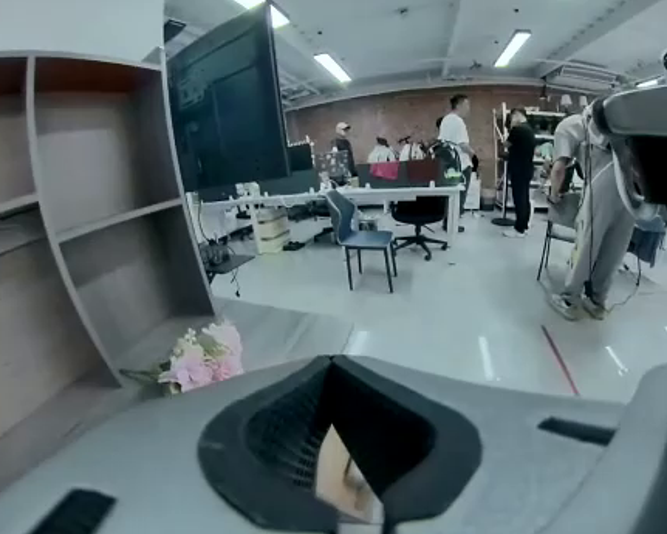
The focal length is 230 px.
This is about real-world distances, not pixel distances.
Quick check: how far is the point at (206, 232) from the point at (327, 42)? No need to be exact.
3.5 m.
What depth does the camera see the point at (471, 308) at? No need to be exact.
1.6 m.
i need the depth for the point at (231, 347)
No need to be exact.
0.3 m.
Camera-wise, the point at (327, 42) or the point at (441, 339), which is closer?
The point at (441, 339).
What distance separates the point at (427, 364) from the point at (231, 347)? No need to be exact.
1.2 m.
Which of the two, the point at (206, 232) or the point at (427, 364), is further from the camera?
The point at (206, 232).
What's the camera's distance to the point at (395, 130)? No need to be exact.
4.2 m.
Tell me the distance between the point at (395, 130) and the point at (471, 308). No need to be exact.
4.0 m.
